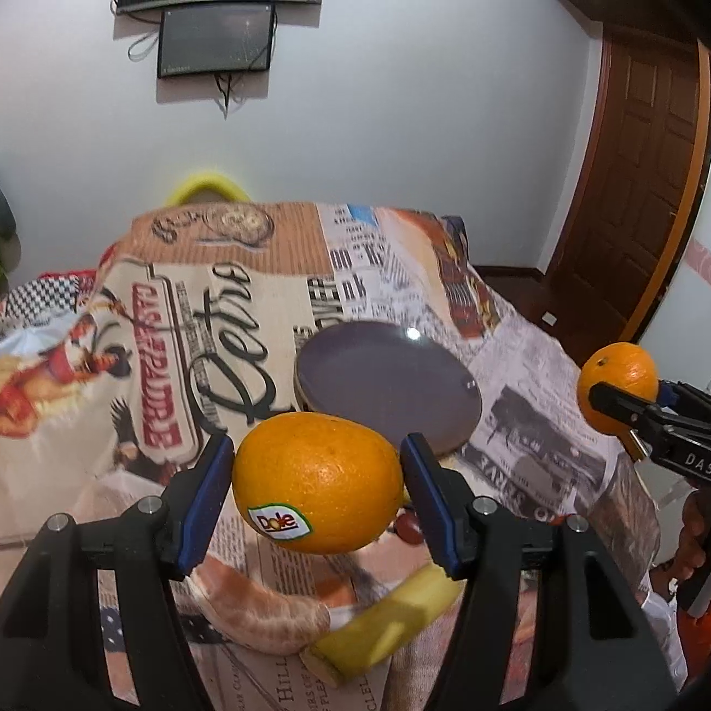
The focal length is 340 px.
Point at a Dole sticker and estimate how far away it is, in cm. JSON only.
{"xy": [279, 522], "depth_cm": 9.4}
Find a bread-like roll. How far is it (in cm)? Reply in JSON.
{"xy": [257, 612], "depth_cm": 15.5}
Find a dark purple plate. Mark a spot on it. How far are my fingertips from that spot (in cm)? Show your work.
Where the fingertips would meet: pixel (319, 440), depth ≈ 13.1 cm
Dark purple plate: pixel (386, 386), depth ≈ 33.8 cm
Ahead = object depth - fingertip depth = 33.8 - 13.1 = 20.7 cm
Right of the fingertips ≈ 6.8 cm
Down from the fingertips ≈ 0.0 cm
Total distance = sqrt(ahead^2 + right^2 + down^2) = sqrt(20.7^2 + 6.8^2 + 0.0^2) = 21.8 cm
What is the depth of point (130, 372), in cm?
29.3
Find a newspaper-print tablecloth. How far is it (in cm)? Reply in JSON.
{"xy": [208, 305], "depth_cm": 40.3}
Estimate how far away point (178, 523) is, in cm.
6.9
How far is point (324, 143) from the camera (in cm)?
114.9
